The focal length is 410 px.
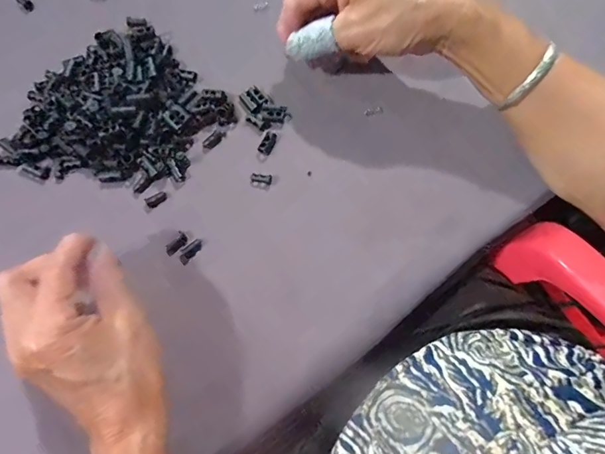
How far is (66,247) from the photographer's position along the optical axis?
253 mm

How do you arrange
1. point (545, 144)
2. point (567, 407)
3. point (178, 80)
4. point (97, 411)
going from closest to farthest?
point (97, 411), point (567, 407), point (545, 144), point (178, 80)

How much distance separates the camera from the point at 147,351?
0.246 m

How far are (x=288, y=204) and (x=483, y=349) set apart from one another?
0.612 feet

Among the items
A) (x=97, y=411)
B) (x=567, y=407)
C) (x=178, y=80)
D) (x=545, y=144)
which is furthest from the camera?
(x=178, y=80)

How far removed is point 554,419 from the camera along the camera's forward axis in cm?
24.8

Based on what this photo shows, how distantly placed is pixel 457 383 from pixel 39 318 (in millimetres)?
269

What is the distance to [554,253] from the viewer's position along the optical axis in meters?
0.350

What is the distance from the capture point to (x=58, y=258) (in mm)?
247

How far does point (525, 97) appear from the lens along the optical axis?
11.13 inches

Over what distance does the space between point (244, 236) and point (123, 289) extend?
0.317 feet

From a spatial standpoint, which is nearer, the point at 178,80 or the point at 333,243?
the point at 333,243

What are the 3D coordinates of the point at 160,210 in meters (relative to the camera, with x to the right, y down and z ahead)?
(-0.115, -0.013, 0.330)

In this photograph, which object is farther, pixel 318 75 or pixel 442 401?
pixel 318 75

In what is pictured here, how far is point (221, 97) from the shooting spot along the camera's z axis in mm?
340

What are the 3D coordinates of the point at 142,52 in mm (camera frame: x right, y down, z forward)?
(-136, -148, 347)

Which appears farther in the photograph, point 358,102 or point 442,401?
point 358,102

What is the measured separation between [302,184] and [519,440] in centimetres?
22.2

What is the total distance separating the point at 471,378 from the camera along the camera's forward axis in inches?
11.37

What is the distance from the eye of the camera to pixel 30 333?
0.221 metres

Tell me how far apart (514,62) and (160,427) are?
32.5 cm

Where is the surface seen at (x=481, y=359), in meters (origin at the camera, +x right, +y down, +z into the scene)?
(0.133, 0.098, 0.302)
